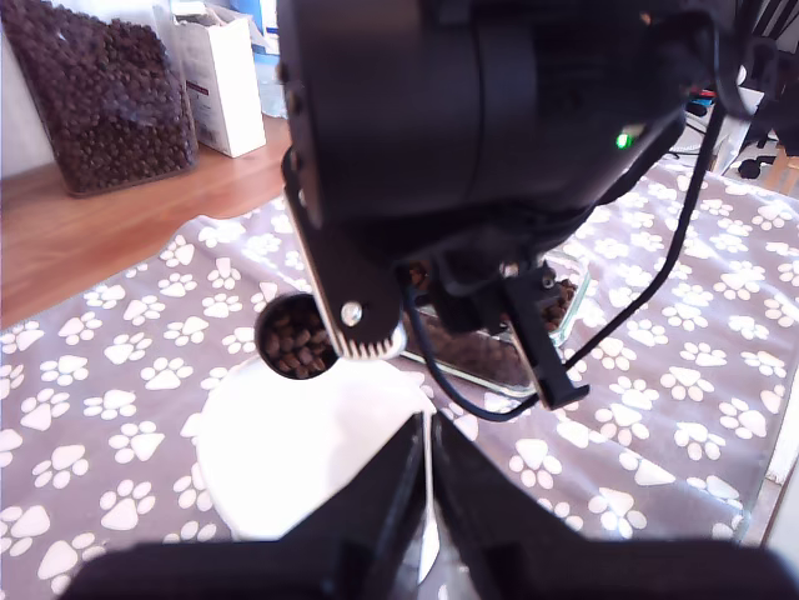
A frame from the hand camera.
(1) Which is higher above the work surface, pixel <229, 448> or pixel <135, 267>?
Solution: Pixel <229, 448> is higher.
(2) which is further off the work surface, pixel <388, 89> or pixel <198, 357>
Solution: Pixel <388, 89> is higher.
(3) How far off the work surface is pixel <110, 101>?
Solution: It's 3.6 inches up.
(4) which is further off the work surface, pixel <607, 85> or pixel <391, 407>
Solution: It's pixel <607, 85>.
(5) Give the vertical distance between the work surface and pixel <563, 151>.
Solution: It's 9.6 inches up.
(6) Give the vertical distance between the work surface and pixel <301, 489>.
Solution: It's 1.6 inches up.
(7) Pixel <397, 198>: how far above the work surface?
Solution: It's 9.2 inches up.
